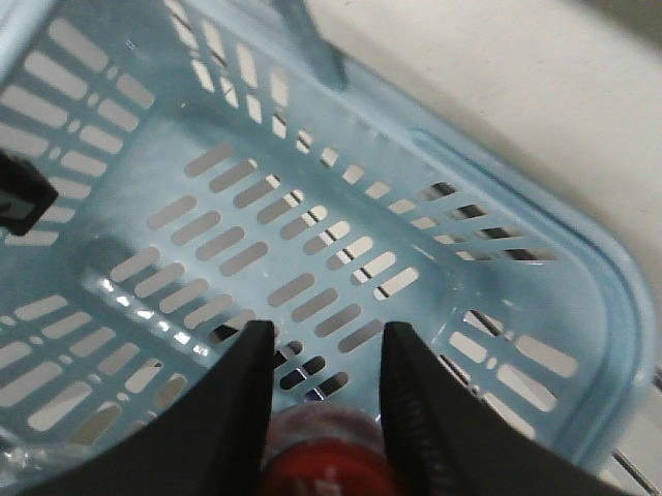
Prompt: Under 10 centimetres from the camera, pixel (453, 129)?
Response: no

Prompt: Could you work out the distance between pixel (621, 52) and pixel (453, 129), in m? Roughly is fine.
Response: 0.18 metres

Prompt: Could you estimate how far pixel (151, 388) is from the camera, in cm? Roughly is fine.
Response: 34 centimetres

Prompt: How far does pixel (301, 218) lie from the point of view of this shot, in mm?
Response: 355 millimetres

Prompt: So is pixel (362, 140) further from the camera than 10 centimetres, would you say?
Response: yes

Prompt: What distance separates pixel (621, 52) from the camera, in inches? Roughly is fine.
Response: 11 inches

